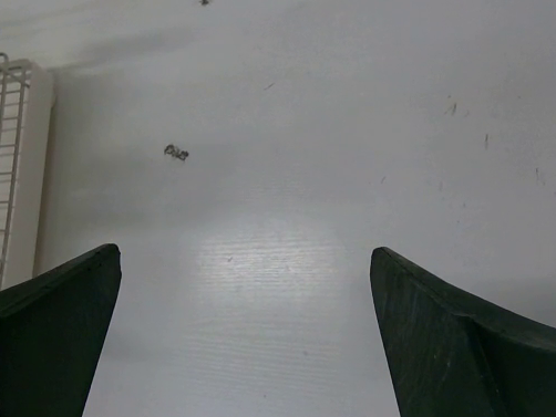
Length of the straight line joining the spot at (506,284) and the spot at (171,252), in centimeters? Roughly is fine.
about 29 centimeters

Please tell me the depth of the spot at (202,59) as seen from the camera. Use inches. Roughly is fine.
about 18 inches

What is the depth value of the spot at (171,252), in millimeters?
about 423 millimeters

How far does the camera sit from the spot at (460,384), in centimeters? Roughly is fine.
about 8 centimeters

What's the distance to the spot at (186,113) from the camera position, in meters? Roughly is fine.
about 0.44 meters

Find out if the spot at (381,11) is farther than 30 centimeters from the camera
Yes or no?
yes

